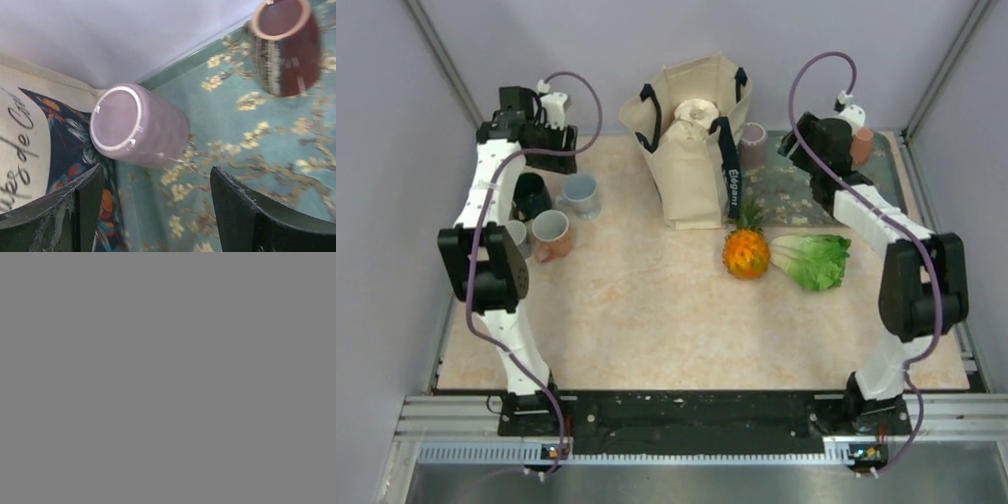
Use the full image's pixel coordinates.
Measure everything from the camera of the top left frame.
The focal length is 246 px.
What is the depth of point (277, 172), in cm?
24.7
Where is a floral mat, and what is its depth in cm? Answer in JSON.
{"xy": [275, 147], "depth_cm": 25.2}
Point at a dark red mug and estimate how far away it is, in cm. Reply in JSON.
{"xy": [289, 47], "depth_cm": 19.2}
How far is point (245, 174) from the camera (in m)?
0.26
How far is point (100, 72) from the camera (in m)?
0.37
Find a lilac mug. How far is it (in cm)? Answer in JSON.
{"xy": [139, 133], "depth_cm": 24.0}
